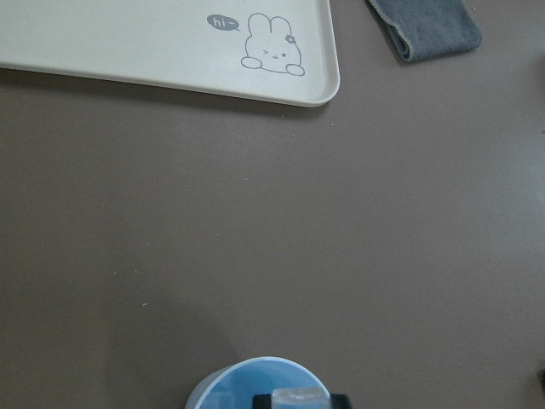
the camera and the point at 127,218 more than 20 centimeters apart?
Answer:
Yes
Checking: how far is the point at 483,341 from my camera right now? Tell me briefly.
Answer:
Around 33.6 centimeters.
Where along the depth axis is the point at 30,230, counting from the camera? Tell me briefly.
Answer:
The camera is 24.9 centimeters from the point at 30,230.
